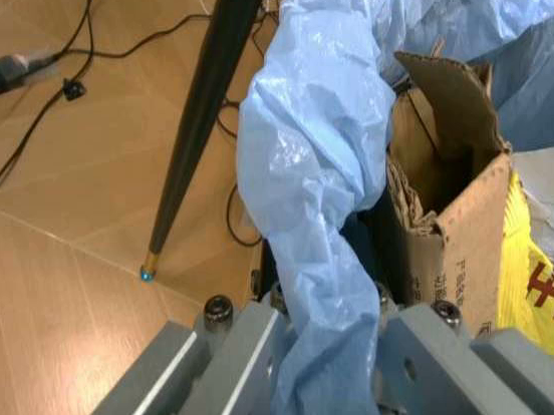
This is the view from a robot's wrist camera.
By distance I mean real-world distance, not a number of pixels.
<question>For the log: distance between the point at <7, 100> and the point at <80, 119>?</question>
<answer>That's roughly 15cm.</answer>
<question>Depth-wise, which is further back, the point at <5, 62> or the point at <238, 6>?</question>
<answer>I'd go with the point at <5, 62>.</answer>
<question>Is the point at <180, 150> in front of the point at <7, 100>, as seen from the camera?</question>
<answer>Yes.</answer>
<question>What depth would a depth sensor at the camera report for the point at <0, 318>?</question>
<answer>The camera is 62cm from the point at <0, 318>.</answer>
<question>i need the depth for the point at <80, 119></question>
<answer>Maybe 83cm.</answer>
